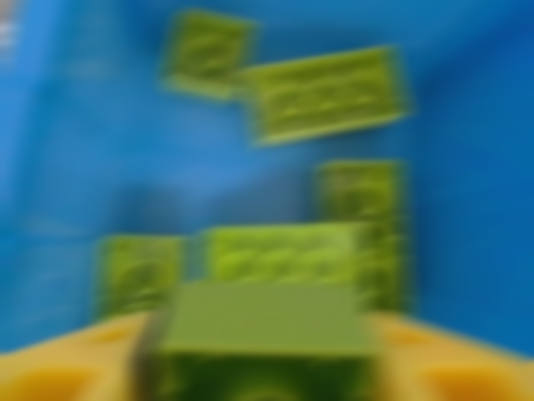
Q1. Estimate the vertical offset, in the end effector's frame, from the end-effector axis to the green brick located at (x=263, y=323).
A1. 16 mm up

